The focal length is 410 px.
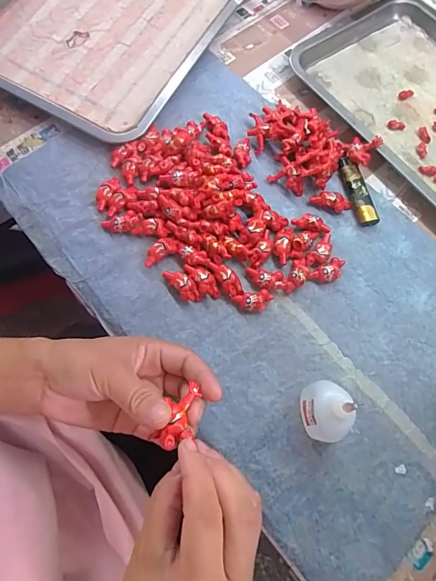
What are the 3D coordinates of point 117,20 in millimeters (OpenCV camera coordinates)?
(-126, -339, 485)

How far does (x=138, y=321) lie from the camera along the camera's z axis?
0.382 metres

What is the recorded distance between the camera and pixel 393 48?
495 millimetres

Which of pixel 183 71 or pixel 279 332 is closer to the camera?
pixel 279 332

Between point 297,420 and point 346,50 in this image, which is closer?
point 297,420

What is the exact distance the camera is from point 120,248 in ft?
1.323

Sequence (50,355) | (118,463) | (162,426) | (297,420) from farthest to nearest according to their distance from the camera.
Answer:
1. (118,463)
2. (297,420)
3. (50,355)
4. (162,426)

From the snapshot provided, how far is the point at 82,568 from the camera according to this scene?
0.343 meters

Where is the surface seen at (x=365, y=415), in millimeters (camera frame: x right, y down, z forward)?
(126, 106, 362)

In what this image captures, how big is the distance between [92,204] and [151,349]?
0.177m

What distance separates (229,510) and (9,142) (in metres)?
0.421

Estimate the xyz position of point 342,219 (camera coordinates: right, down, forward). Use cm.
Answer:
(12.9, -7.5, 42.0)

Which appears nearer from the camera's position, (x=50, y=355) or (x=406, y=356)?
(x=50, y=355)

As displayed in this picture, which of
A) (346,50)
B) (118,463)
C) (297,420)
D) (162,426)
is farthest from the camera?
(346,50)

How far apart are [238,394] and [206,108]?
32.0 cm

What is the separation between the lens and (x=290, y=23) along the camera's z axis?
50.7cm

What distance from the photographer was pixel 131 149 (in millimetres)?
423

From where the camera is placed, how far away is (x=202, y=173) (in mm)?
405

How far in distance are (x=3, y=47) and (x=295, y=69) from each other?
13.92 inches

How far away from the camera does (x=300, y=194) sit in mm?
424

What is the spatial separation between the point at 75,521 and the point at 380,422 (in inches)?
10.62

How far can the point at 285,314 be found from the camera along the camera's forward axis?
1.274 feet

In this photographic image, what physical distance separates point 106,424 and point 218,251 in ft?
0.581
